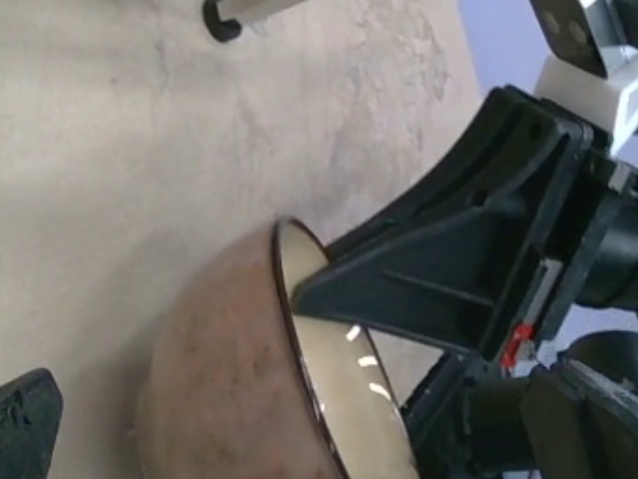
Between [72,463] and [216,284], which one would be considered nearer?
[216,284]

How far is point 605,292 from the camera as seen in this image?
33.3cm

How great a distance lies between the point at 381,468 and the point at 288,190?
0.565 feet

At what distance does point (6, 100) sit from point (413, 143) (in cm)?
34.9

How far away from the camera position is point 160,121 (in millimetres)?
350

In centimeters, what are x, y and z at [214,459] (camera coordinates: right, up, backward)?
(-2.8, -5.9, -21.8)

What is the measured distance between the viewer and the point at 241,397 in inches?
8.42

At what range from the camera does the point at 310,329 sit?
310 mm

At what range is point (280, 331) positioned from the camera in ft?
0.696

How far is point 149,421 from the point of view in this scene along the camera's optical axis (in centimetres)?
24.6

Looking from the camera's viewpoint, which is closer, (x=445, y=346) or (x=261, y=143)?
(x=445, y=346)

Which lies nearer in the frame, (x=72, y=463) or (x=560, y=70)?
(x=72, y=463)

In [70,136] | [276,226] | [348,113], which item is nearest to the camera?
[276,226]

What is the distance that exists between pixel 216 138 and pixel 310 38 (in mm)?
126

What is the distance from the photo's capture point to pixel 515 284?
1.025ft

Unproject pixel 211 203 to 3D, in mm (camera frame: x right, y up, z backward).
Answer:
(-49, 16, -371)

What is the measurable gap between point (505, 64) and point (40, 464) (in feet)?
2.206

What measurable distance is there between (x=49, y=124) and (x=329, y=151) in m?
0.204

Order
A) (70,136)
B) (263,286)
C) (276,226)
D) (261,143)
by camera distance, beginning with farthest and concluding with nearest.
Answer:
(261,143) → (70,136) → (276,226) → (263,286)

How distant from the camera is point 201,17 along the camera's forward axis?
0.388 m

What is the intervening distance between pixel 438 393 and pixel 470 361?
1.85 inches

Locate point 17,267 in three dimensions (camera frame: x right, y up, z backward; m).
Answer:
(-0.101, -0.009, -0.275)

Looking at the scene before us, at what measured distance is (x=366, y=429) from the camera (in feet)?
1.020
